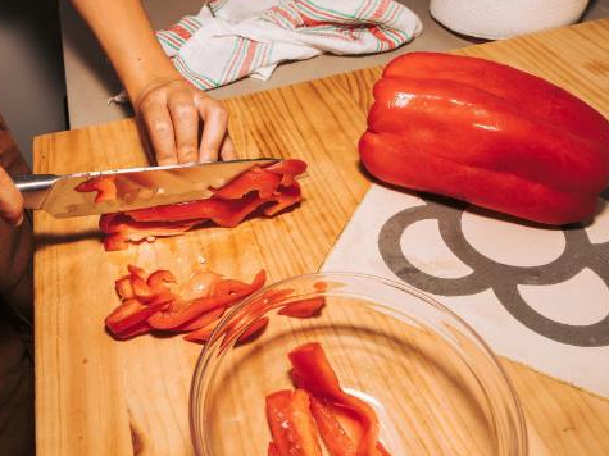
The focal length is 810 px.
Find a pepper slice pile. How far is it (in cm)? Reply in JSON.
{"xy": [212, 209], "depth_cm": 56.8}
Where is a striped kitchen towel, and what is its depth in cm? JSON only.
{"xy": [282, 31], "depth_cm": 76.0}
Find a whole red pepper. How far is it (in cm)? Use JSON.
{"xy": [489, 137], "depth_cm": 55.1}
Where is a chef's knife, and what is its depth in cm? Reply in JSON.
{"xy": [126, 186], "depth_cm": 53.7}
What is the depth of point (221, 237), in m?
0.573
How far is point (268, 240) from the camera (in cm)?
56.8
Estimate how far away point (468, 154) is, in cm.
55.6
